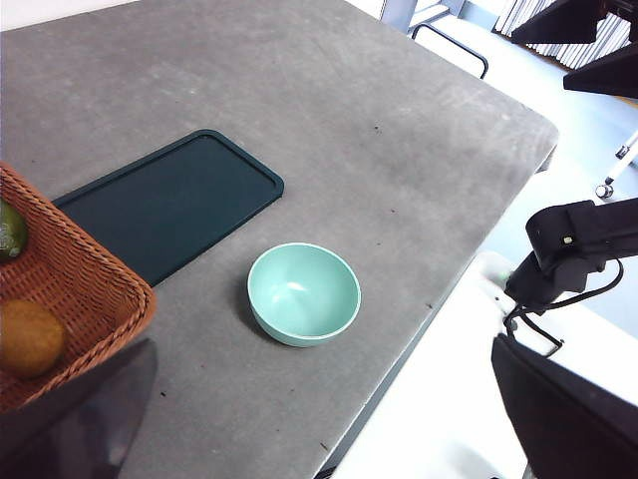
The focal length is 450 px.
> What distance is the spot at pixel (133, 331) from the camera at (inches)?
about 15.4 inches
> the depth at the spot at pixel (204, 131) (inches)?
about 26.4 inches
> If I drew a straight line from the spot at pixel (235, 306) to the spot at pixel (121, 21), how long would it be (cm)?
about 61.9 centimetres
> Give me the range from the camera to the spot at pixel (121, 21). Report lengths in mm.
about 814 millimetres
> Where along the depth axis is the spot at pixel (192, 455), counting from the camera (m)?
about 0.400 metres
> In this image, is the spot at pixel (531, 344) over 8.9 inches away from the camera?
yes
